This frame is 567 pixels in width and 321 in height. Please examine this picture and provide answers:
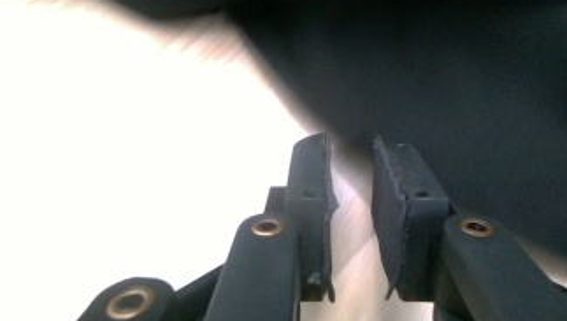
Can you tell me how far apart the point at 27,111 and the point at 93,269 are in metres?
0.059

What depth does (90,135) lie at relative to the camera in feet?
0.421

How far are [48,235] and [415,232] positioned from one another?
0.350 ft

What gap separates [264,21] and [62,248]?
102mm

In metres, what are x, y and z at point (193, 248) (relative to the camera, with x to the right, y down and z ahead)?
(-0.025, 0.025, 0.112)

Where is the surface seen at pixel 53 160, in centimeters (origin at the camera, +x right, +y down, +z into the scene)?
(-7.3, 0.0, 12.7)

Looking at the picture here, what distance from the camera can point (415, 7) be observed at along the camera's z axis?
0.149m

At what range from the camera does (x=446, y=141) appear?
5.16 inches

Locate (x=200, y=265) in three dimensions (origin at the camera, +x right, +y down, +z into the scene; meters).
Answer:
(-0.022, 0.028, 0.107)

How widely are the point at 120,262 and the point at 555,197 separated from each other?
145 millimetres

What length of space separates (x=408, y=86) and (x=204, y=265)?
0.093m

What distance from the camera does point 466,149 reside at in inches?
5.11

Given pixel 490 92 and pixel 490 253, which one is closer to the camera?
pixel 490 253

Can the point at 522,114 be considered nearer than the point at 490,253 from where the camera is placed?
No

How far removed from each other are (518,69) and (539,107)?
0.68 inches

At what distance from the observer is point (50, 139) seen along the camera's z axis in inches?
5.09

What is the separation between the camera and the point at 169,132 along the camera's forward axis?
0.110 metres

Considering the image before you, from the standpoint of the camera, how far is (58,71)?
13.7cm

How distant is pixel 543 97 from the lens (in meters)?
0.137

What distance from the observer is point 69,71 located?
13.7 cm
